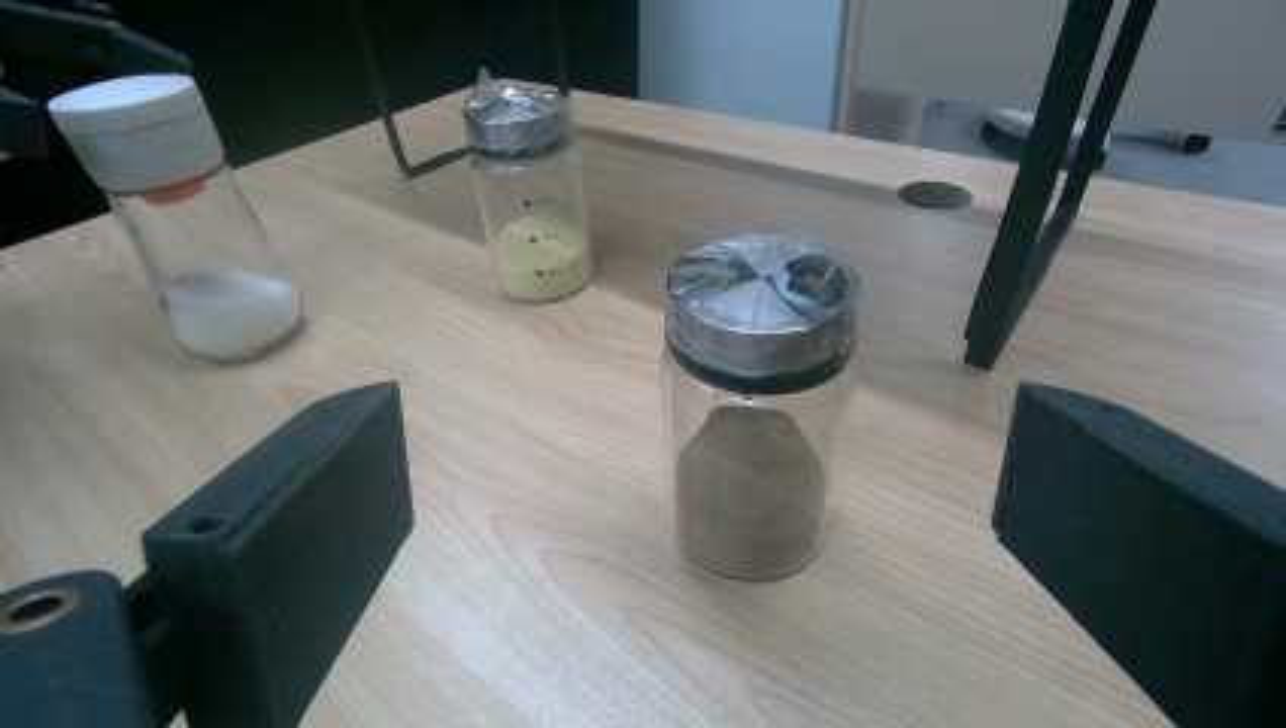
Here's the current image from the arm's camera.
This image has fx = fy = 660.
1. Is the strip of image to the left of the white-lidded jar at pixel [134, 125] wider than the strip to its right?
no
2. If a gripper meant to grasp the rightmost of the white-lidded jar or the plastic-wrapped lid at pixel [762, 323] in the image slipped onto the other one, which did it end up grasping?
the white-lidded jar
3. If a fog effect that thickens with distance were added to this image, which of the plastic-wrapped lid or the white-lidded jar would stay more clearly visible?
the plastic-wrapped lid
